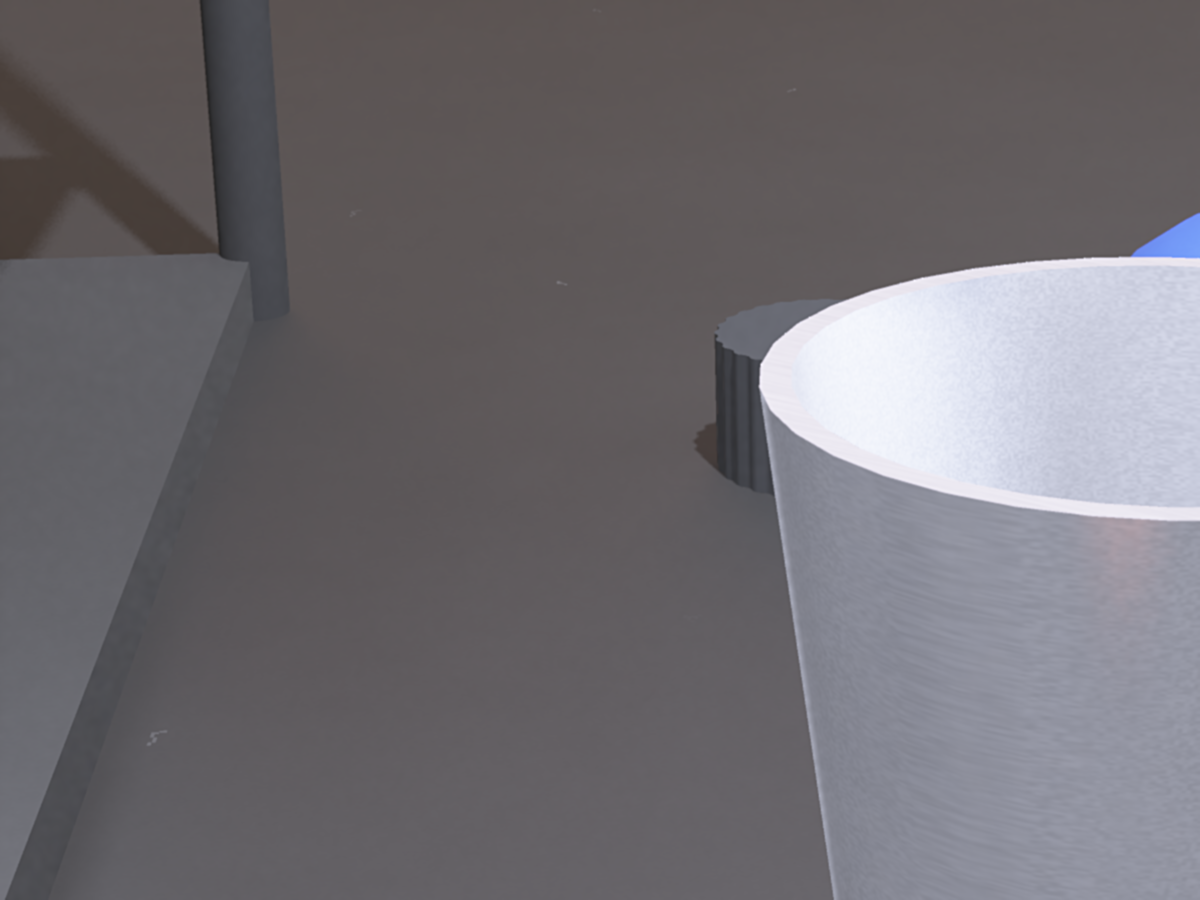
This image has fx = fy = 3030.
the spot at pixel column 1113, row 315 distance from lens (cm): 32.0
the spot at pixel column 473, row 640 distance from lens (cm): 46.6
the spot at pixel column 1052, row 781 distance from lens (cm): 26.5
the spot at pixel column 74, row 775 distance from lens (cm): 41.2
the spot at pixel column 844, row 705 distance from lens (cm): 28.1
the spot at pixel column 901, row 523 distance from lens (cm): 26.3
